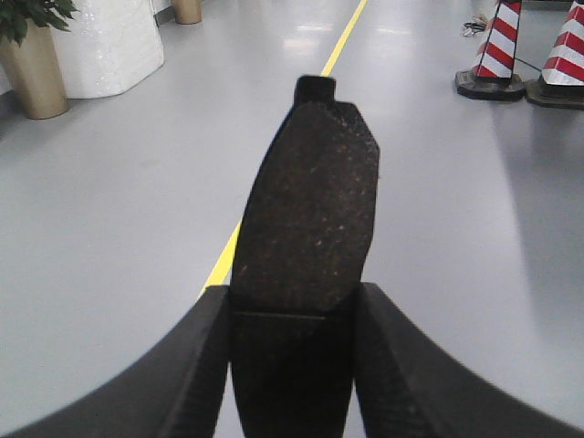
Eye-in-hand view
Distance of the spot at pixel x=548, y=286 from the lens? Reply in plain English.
The spot at pixel x=548, y=286 sits about 148 cm away.

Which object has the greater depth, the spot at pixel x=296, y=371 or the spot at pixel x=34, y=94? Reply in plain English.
Probably the spot at pixel x=34, y=94.

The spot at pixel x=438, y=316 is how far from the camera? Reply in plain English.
Roughly 139 cm.

